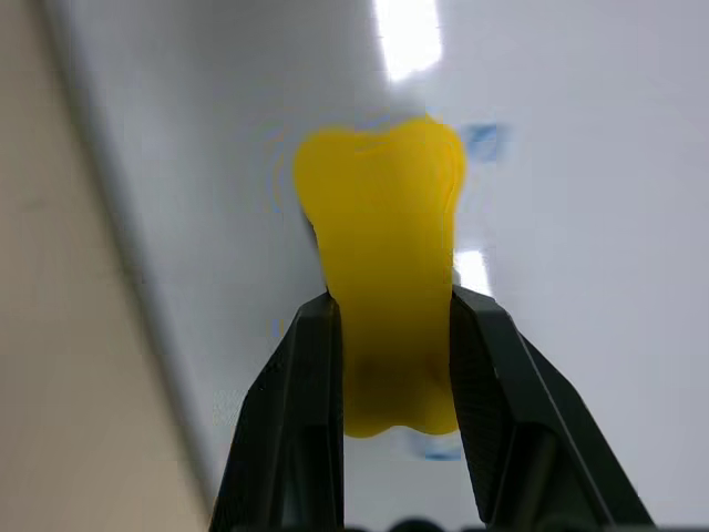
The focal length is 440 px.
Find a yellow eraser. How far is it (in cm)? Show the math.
Position in the image: (383, 267)
Opposite edges: (377, 132), (390, 426)
Apparent size = √((390 − 377)² + (426 − 132)²) = 294 px
True size ≈ 6.1 cm
Distance = focal length × true size ÷ apparent size = 440 × 6.1 ÷ 294 = 9.1 cm
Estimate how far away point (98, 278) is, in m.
0.112
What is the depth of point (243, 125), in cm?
11.0
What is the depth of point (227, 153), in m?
0.110
